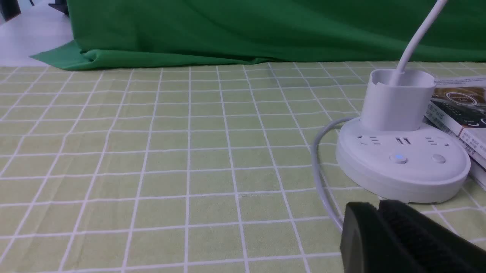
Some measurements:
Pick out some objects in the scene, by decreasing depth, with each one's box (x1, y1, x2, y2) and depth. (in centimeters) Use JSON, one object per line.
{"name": "green cloth", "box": [33, 0, 486, 70], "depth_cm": 61.6}
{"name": "book", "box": [426, 76, 486, 167], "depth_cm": 43.9}
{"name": "white desk lamp", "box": [311, 0, 470, 230], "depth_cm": 35.7}

